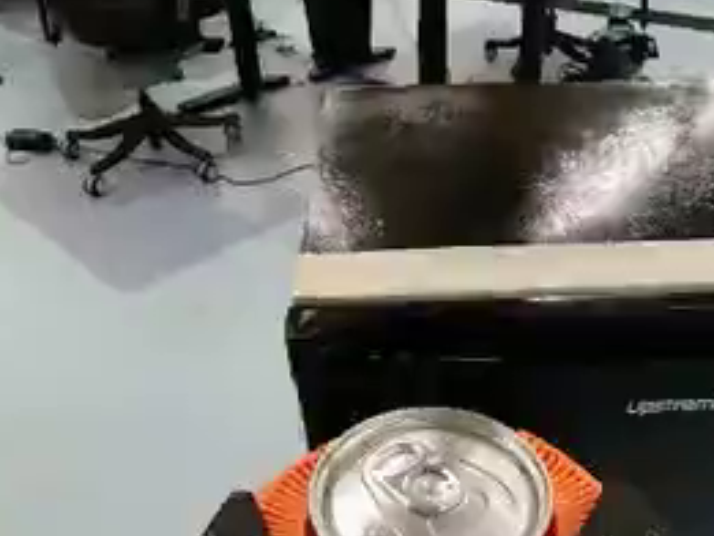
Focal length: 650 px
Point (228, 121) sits 9.0 ft from the camera.
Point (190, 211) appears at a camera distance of 7.4 ft.
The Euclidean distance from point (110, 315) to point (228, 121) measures 4.0 ft.
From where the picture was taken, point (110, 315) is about 5.8 ft away.
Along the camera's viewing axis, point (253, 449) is 4.3 ft out.
